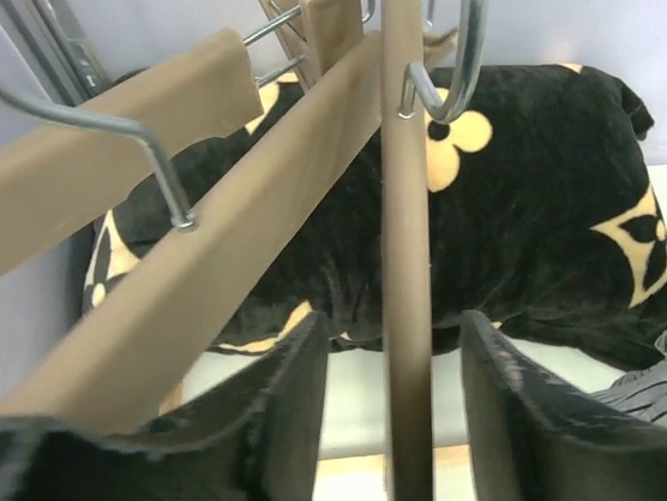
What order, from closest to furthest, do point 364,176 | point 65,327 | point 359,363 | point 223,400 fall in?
point 223,400
point 364,176
point 65,327
point 359,363

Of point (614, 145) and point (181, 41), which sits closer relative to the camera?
point (614, 145)

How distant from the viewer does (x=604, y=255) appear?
0.472 meters

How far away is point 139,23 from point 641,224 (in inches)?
21.03

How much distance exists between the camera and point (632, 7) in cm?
53.7

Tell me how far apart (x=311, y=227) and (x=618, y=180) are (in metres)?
0.302

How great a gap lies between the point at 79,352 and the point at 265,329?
398 mm

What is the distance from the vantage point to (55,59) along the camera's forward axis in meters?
0.520

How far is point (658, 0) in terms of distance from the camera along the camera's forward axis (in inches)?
20.83

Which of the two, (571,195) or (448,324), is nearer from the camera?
(571,195)

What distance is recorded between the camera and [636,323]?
1.706 ft

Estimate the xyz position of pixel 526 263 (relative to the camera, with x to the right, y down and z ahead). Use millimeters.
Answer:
(188, 13, 488)

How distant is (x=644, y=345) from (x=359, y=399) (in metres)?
0.328

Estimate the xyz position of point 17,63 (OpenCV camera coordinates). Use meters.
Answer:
(-0.273, -0.163, 0.491)

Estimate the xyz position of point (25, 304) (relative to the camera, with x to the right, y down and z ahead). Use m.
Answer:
(-0.264, 0.047, 0.484)

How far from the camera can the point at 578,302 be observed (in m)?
0.506

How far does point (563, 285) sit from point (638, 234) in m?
0.087

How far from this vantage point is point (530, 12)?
544 millimetres

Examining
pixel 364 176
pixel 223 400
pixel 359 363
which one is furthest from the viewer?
pixel 359 363

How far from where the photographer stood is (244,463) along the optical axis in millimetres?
74

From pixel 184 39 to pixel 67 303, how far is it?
29.1 cm

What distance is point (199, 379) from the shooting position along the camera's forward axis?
0.588 m

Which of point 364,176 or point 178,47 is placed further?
point 178,47
